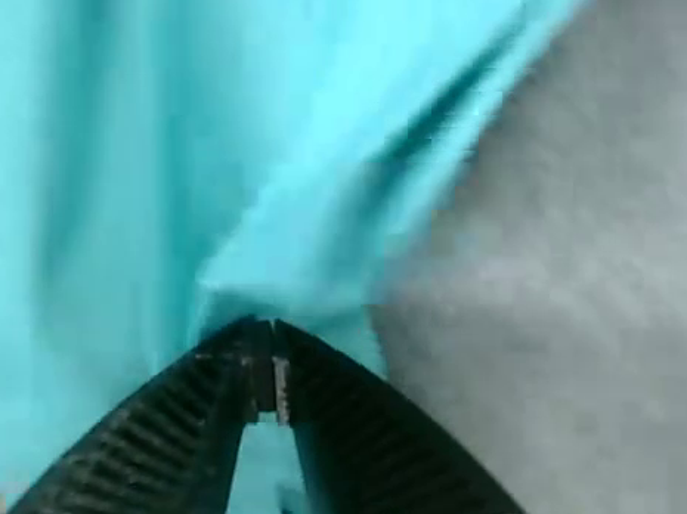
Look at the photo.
distance camera the spot at (126,507)
Answer in inches.
The range from the camera to the spot at (126,507) is 3.4 inches.
What is the Euclidean distance between the spot at (324,362) and the spot at (24,511)? Answer in inches.
The direct distance between the spot at (324,362) and the spot at (24,511) works out to 2.0 inches.
Is the spot at (327,393) more in the foreground than the spot at (528,499)?
yes
